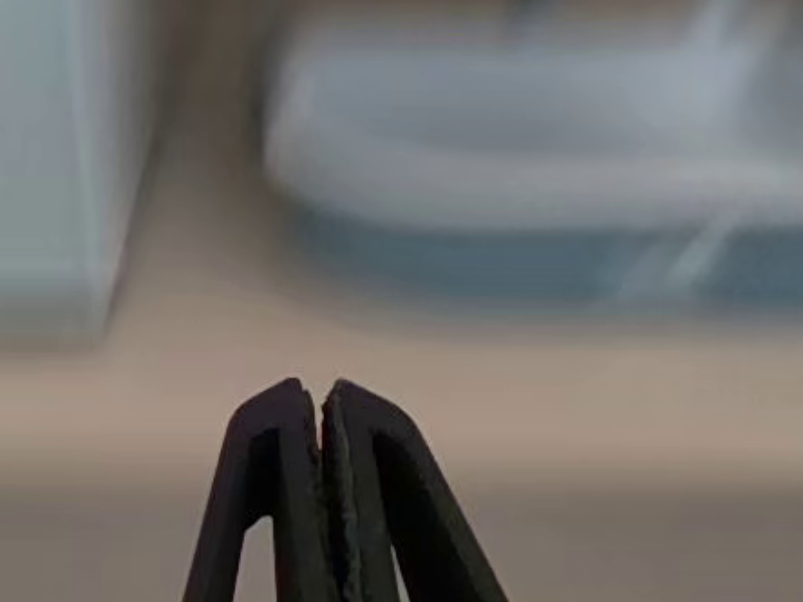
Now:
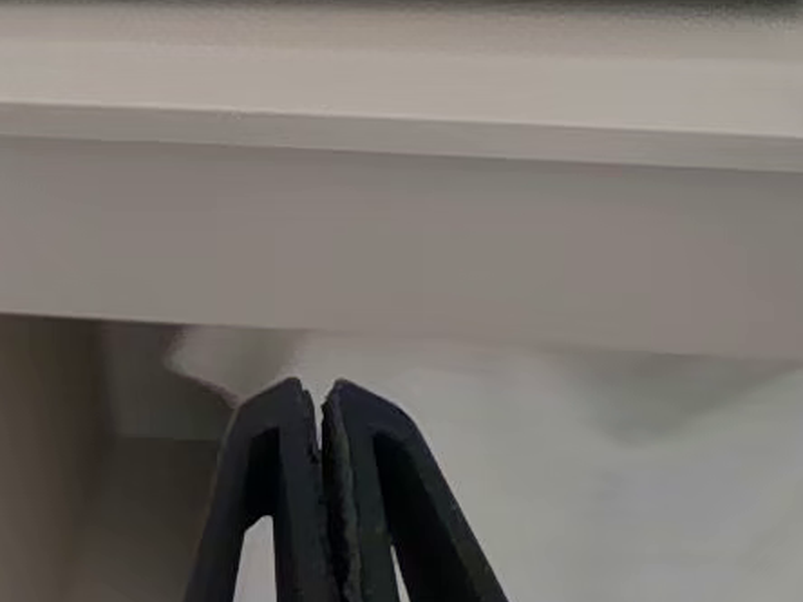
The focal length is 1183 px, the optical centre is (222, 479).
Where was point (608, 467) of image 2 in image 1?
out of view
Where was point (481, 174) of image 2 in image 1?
out of view
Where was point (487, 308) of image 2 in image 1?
out of view
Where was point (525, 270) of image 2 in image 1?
out of view
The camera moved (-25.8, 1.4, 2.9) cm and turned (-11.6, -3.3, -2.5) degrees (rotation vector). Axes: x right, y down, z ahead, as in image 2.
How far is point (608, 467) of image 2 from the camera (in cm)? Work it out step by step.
In image 1: out of view, so can't triangulate
Depth by eye ≈ 65.6 cm
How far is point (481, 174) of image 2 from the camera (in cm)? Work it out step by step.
In image 1: out of view, so can't triangulate
Depth by eye ≈ 43.1 cm
